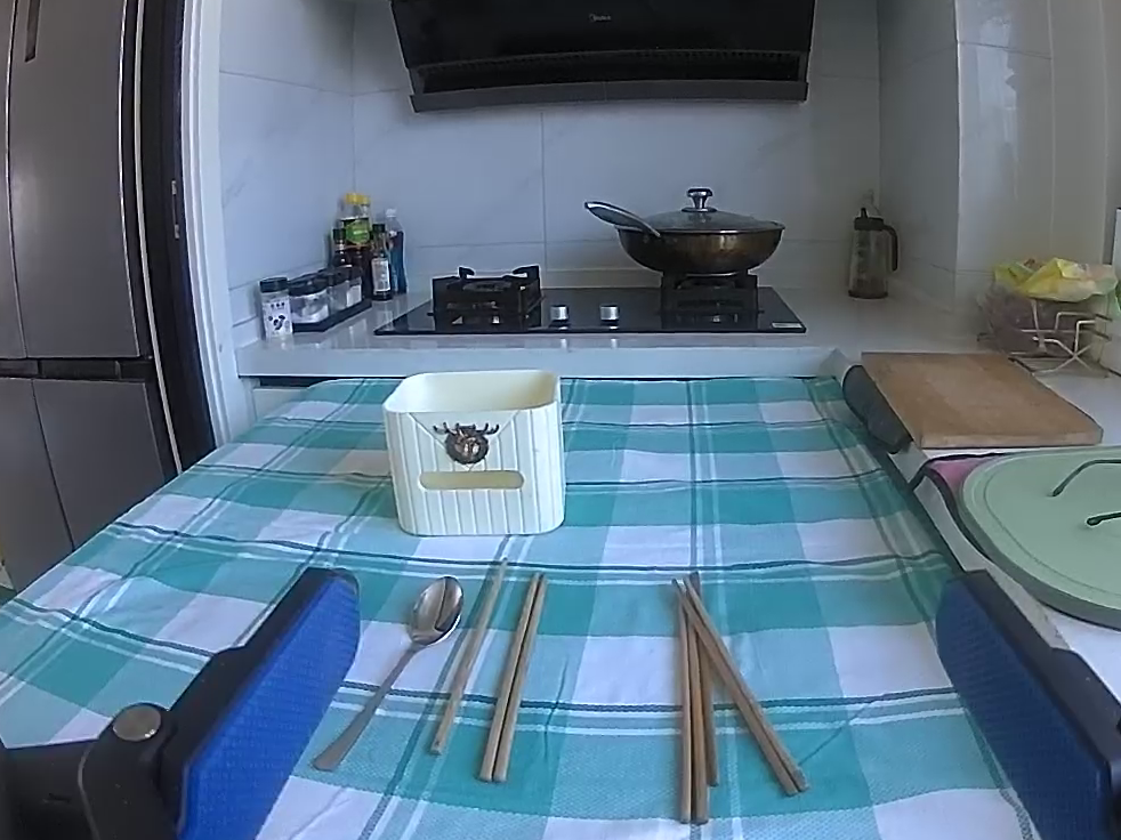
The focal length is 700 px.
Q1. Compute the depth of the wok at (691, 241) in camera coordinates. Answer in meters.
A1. 1.187

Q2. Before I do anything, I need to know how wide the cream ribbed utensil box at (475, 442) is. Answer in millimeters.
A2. 156

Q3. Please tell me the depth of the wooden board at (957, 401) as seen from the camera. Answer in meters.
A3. 0.723

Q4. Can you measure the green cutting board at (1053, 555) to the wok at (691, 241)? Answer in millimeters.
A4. 870

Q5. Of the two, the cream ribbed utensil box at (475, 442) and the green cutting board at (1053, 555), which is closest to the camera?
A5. green cutting board

